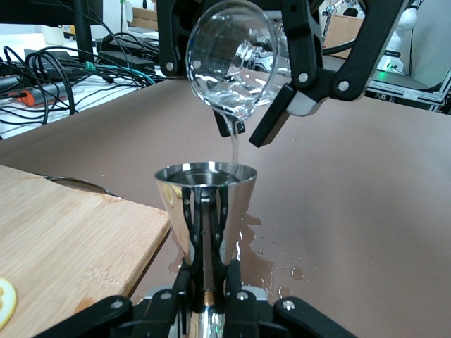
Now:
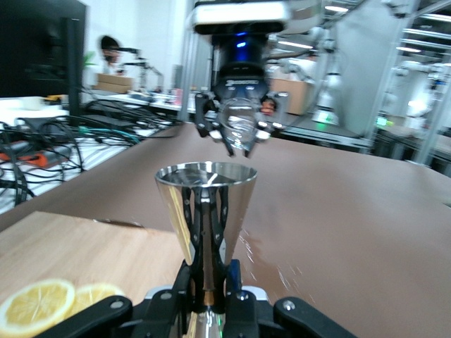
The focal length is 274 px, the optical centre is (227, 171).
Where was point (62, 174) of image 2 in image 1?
[45, 116]
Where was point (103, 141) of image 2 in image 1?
[114, 81]
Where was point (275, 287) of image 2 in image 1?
hidden
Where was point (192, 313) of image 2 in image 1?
moved
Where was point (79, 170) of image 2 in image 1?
[69, 112]
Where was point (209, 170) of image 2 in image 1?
moved
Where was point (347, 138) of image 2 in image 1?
[413, 91]
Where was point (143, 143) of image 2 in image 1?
[155, 85]
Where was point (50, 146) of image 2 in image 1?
[38, 82]
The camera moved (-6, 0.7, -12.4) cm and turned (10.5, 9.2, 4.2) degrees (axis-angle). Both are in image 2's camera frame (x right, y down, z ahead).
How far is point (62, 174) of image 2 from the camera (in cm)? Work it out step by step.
Match in image 1: (45, 116)
Lens distortion: small
Without the rotation = (45, 116) rotated by (-10.5, -9.2, -4.2) degrees = (-25, 180)
Shift in x = -25 - 62 = -87 px
Pixels from centre = -25 - 227 = -252 px
Depth = (focal length * move right - pixels from centre * move ahead) / shift = (274 * (-6) - (-252) * (-12.4)) / (-87) = (-1644 - 3124.8) / (-87) = -4768.8 / (-87) = 54.8 cm
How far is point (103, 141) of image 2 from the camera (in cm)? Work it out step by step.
Match in image 1: (114, 81)
Lens distortion: small
Without the rotation = (114, 81) rotated by (-10.5, -9.2, -4.2) degrees = (59, 139)
Shift in x = 59 - 103 = -44 px
Pixels from centre = 59 - 227 = -168 px
Depth = (focal length * move right - pixels from centre * move ahead) / shift = (274 * (-6) - (-168) * (-12.4)) / (-44) = (-1644 - 2083.2) / (-44) = -3727.2 / (-44) = 84.7 cm
